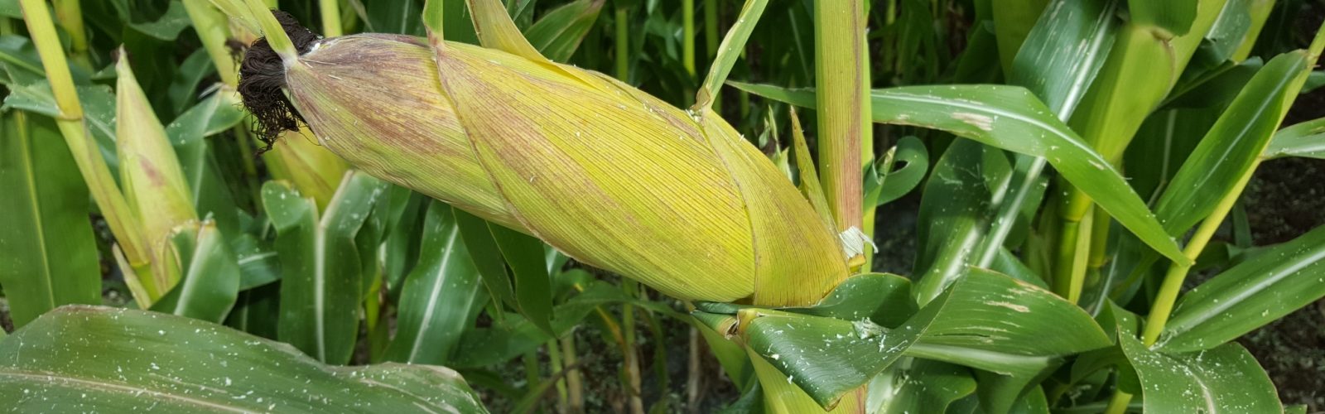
Input: What's the range from the camera to the green leaf at 1010,134? No need to be exact. Answer in a sentence.
Output: Relative to the camera, the green leaf at 1010,134 sits at a depth of 18 inches.
Input: Could you tell me how far apart the green leaf at 1010,134 and the corn cob at 558,162 really are? No need to be exact. Answer in a sentence.
Output: Measured in 3D, the distance from the green leaf at 1010,134 to the corn cob at 558,162 is 10 inches.
Input: Work out how far the corn cob at 558,162 is from the camera's viewpoint. No need to be exact. Answer in a sentence.
Output: The estimated depth of the corn cob at 558,162 from the camera is 13 inches.
Input: Estimate the distance between the camera and point 871,296. No need to be exact. Tell me briefly.
Output: The camera sees point 871,296 at a depth of 15 inches.
Input: Find the real distance, not the image one, between point 343,198 and point 871,296. No need to be exact. Tell me briefly.
Output: The straight-line distance between point 343,198 and point 871,296 is 15 inches.
